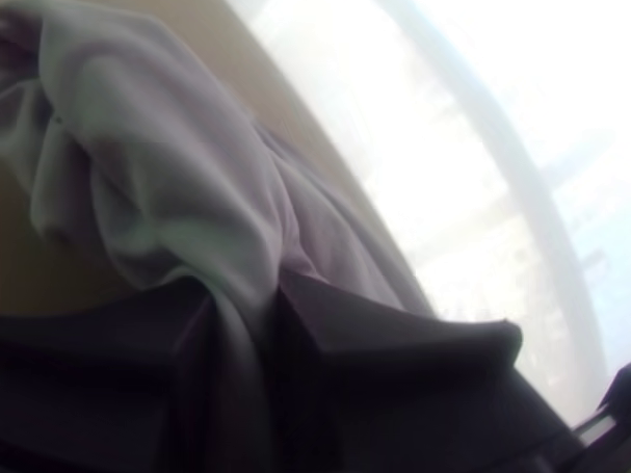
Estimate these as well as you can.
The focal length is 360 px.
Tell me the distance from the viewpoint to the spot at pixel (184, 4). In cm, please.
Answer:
Its depth is about 28.8 cm.
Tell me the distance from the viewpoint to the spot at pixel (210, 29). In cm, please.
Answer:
Its depth is about 30.0 cm.
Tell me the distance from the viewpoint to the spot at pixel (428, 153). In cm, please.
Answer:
Its depth is about 52.8 cm.
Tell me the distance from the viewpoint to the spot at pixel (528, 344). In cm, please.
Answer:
Its depth is about 54.0 cm.
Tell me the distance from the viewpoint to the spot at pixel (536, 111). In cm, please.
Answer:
Its depth is about 43.9 cm.
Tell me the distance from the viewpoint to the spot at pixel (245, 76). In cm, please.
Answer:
Its depth is about 30.5 cm.
